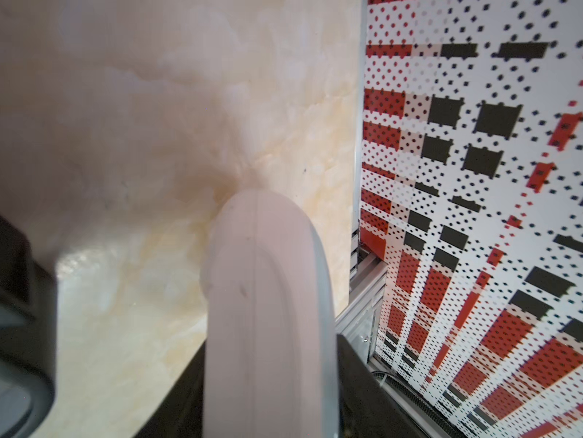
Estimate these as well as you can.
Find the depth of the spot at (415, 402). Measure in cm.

44.8 centimeters.

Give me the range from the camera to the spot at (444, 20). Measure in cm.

16.9 centimeters.

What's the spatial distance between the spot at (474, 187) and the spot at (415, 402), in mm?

404 millimeters.

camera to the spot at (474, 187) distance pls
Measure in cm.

21.0 centimeters.

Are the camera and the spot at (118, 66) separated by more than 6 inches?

No.

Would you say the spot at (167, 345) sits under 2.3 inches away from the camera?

No.

